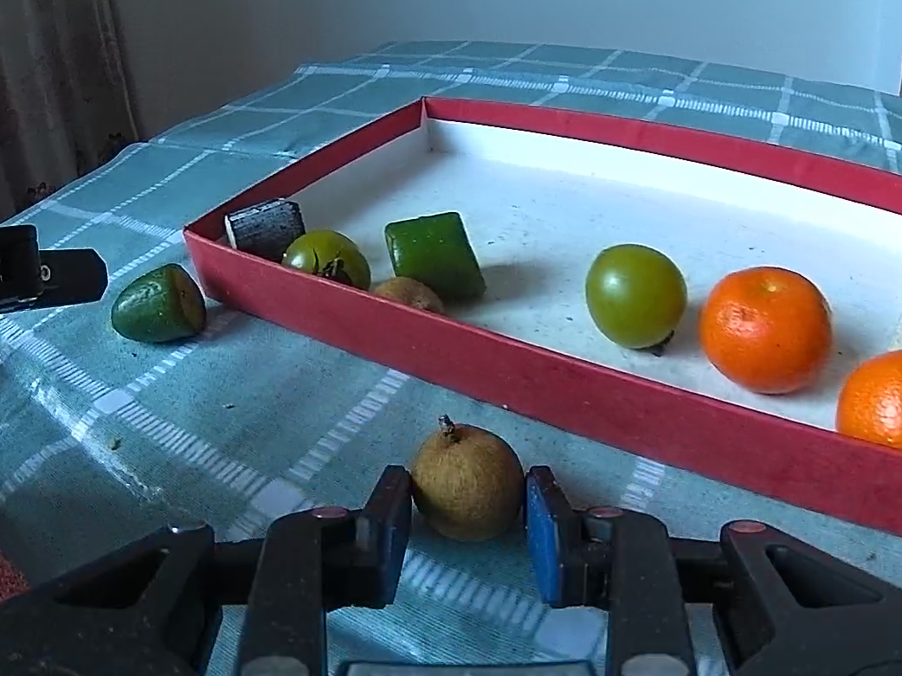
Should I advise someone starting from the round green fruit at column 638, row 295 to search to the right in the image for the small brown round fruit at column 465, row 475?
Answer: no
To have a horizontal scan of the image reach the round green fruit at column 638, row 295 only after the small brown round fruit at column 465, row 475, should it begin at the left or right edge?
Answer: left
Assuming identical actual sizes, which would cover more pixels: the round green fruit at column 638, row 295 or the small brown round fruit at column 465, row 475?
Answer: the small brown round fruit
